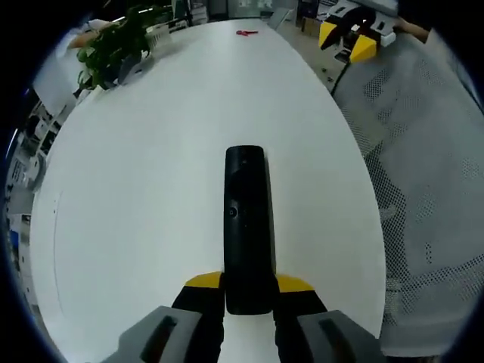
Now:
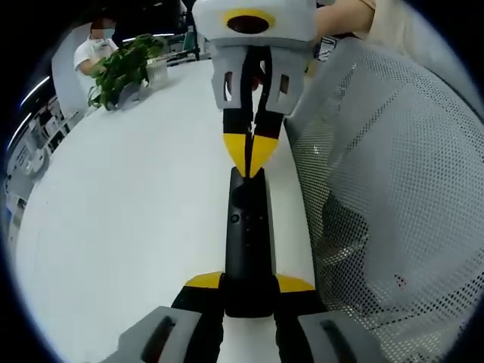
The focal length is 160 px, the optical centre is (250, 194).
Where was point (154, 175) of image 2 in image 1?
[207, 151]
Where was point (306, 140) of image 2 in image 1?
[357, 113]
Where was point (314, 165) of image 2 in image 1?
[367, 139]
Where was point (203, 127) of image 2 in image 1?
[246, 91]
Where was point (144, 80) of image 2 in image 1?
[142, 51]
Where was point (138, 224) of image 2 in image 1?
[206, 216]
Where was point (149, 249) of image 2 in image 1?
hidden
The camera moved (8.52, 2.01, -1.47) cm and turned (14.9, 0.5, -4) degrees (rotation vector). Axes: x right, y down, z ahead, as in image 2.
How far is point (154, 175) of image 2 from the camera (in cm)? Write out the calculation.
In image 1: (207, 151)
Lens distortion: too large to triangulate
Estimated depth ≈ 19.2 cm
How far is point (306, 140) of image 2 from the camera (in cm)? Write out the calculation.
In image 1: (357, 113)
Lens distortion: too large to triangulate
Estimated depth ≈ 22.6 cm
